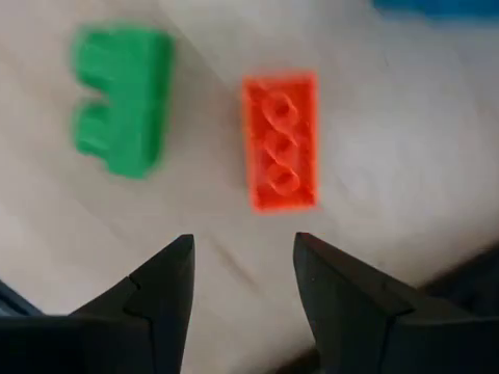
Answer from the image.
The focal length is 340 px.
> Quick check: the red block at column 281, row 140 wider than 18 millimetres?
Yep
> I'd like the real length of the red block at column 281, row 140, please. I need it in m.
~0.064 metres
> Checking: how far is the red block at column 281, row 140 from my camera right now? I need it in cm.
~15.6 centimetres
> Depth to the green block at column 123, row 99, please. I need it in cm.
~14.0 centimetres
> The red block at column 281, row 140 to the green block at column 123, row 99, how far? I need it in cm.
~7.3 centimetres
